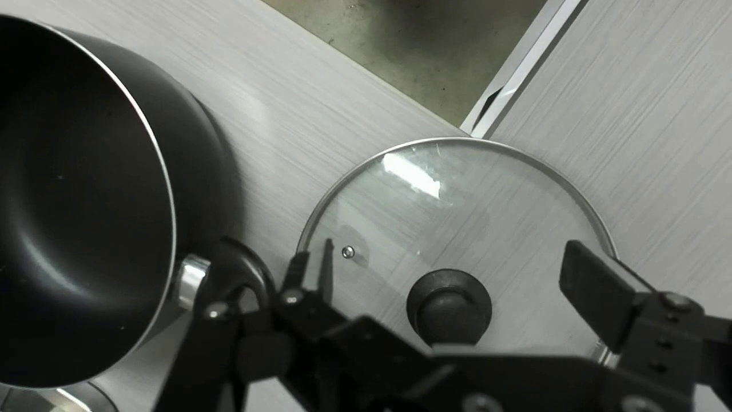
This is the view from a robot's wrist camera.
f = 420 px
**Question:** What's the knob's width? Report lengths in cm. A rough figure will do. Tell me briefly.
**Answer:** Maybe 6 cm.

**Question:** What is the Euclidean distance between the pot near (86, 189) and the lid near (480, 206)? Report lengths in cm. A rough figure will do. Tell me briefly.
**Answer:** About 33 cm, straight-line.

